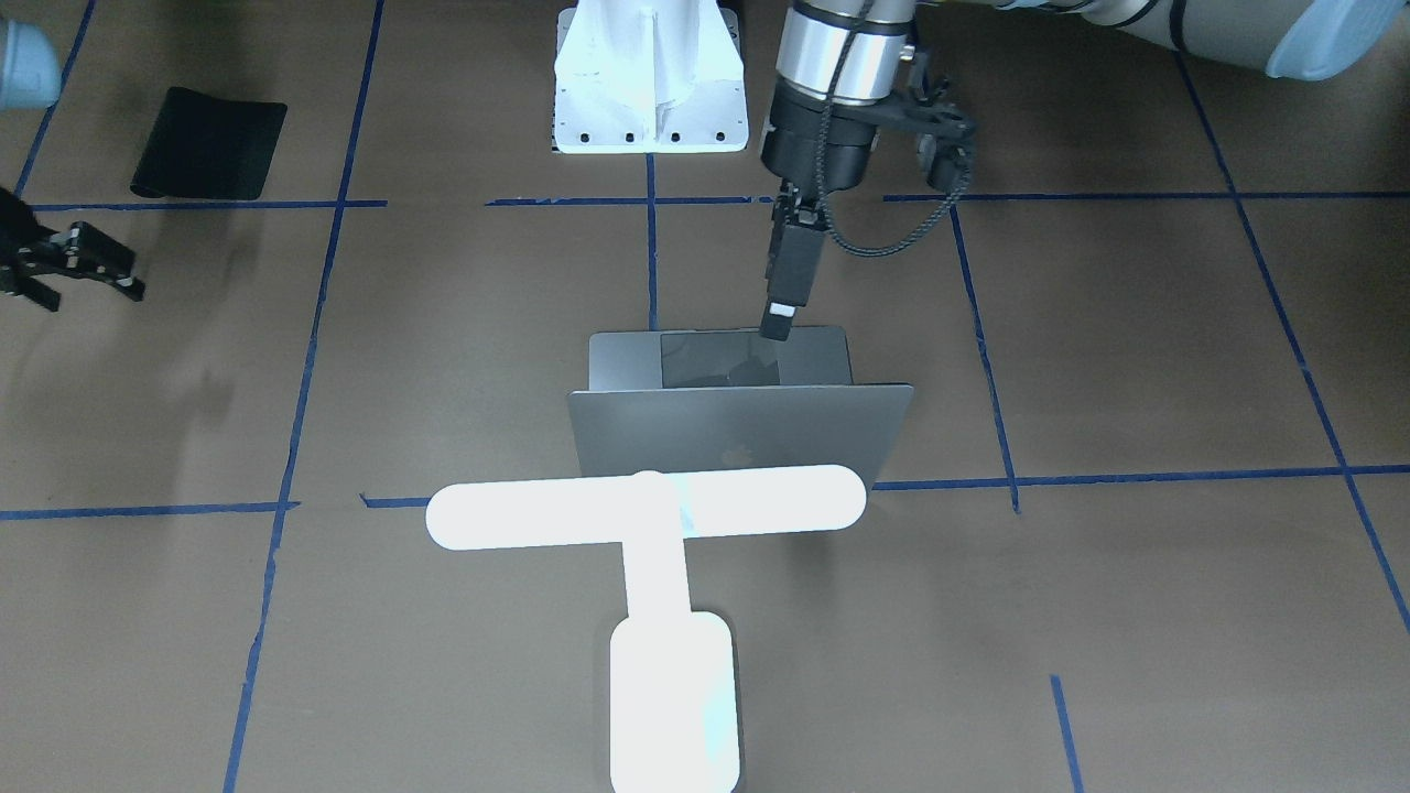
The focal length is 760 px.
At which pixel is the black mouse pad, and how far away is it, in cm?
(201, 145), 99.7 cm
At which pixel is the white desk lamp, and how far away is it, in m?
(673, 719), 0.424 m
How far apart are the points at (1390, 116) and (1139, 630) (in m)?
0.93
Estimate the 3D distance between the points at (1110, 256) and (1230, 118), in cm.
34.5
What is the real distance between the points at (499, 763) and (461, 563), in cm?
20.0
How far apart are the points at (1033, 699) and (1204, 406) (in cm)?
42.9
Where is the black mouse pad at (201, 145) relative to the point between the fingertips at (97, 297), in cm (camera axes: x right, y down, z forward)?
-3.8, -22.9, 21.6
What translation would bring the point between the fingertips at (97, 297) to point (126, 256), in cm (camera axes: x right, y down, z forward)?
6.6, -3.4, -4.8
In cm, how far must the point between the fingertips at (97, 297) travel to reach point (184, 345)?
11.0
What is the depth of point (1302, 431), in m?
0.90
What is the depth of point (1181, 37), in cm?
73.0
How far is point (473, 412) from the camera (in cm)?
86.5
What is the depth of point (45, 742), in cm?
71.2
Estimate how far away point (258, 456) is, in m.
0.84
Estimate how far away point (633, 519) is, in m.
0.47
